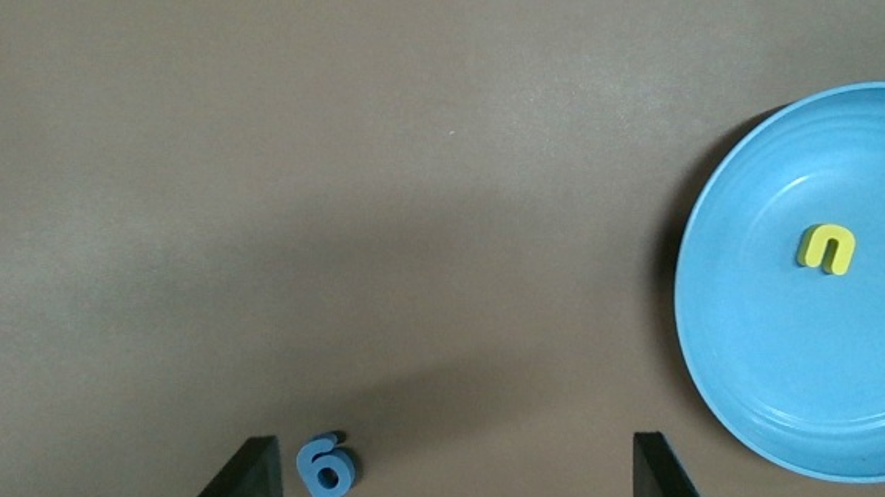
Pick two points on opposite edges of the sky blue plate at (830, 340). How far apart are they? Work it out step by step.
Physical span: about 19.1 cm
Endpoints: (830, 90), (830, 480)
Span in the image = 480 - 90 = 390 px
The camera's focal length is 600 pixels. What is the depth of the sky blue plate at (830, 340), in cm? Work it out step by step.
Distance from the camera = focal length * physical span / span in the image = 600 * 19.1 / 390 = 29.4 cm
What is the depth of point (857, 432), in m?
0.305
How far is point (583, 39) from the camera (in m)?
0.300
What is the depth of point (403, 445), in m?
0.311
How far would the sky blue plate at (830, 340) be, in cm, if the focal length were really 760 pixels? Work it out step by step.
Distance from the camera = focal length * physical span / span in the image = 760 * 19.1 / 390 = 37.2 cm
